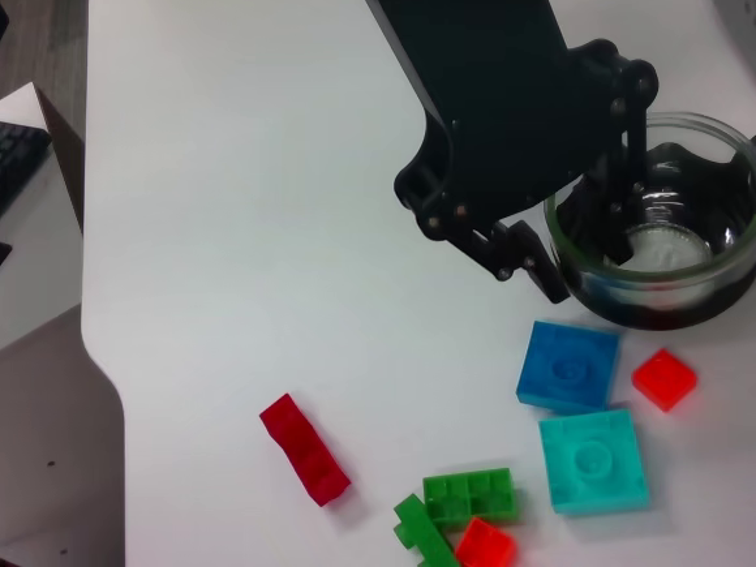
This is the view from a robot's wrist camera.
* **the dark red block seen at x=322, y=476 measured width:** 0.014 m
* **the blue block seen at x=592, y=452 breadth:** 0.031 m
